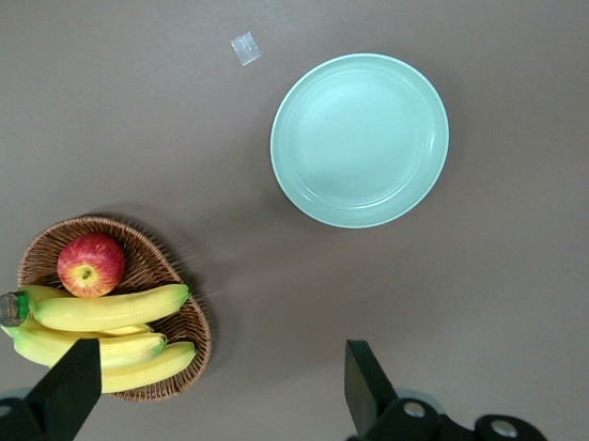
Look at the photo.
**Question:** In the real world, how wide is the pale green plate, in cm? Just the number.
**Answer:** 19.6

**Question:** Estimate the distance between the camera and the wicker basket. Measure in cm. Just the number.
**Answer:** 52.7

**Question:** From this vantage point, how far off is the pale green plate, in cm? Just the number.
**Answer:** 47.7

